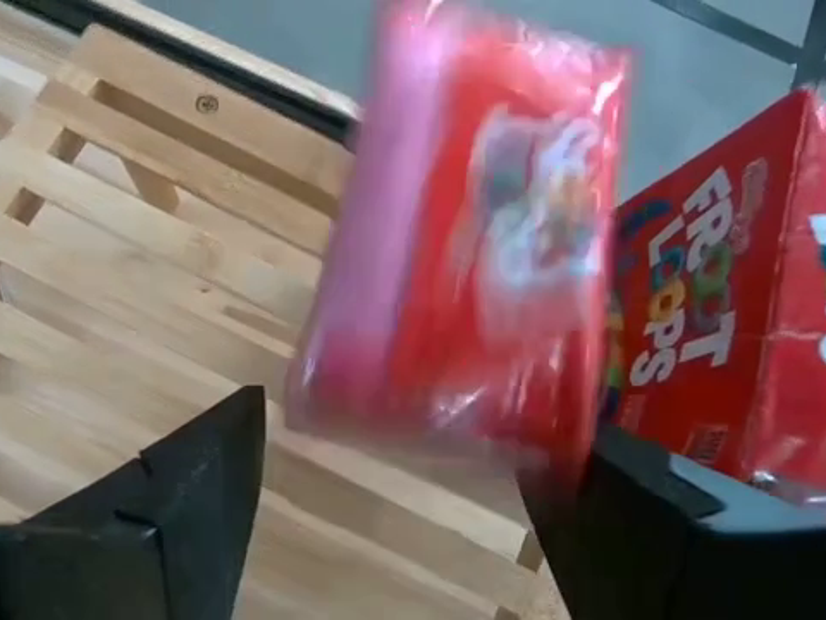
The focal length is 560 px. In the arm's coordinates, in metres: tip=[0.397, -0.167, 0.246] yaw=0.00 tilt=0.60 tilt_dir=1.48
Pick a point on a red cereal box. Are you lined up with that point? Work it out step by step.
Red cereal box: at (467, 259)
Where the gripper would land if lowered straight down: (392, 405)
Gap right in the picture ~ 0.005 m
Gap up in the picture ~ 0.018 m
Picture right, in the arm's axes = (cos(yaw), sin(yaw)) = (cos(0.00), sin(0.00)) = (1.000, 0.000)
Picture up, in the arm's axes = (-sin(yaw), cos(yaw)) = (0.000, 1.000)
Move = gap right * picture right + gap up * picture up = 0.005 * (1.000, 0.000) + 0.018 * (0.000, 1.000) = (0.005, 0.018) m
Goal = tip + move = (0.397, -0.167) + (0.005, 0.018) = (0.402, -0.149) m
Length of the move = sqrt(0.005**2 + 0.018**2) = 0.019 m
Lined up (within 0.02 m)? 0.019 < 0.02, so yes
